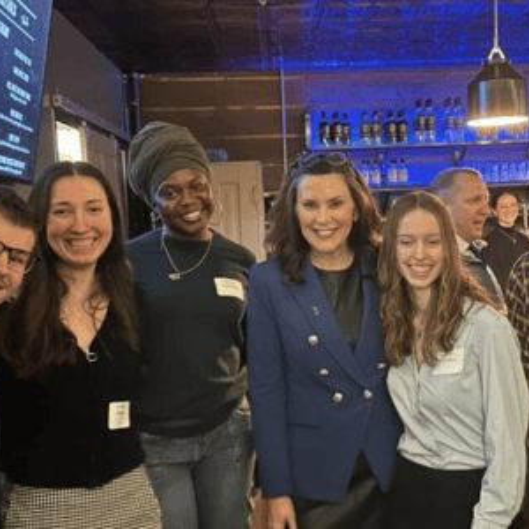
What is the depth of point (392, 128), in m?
6.82
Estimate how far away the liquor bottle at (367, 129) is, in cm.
684.0
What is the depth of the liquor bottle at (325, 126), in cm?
685.2
